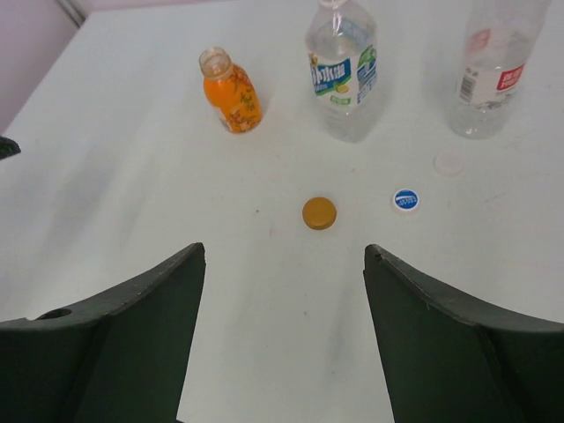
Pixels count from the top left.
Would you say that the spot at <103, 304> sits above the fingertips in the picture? No.
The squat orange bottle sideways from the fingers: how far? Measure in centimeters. Left: 7.3 centimetres.
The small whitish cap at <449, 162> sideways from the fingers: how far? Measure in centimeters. Right: 19.5 centimetres.
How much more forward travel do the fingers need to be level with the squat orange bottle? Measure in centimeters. 32.3 centimetres.
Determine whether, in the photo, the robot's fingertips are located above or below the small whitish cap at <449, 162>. Below.
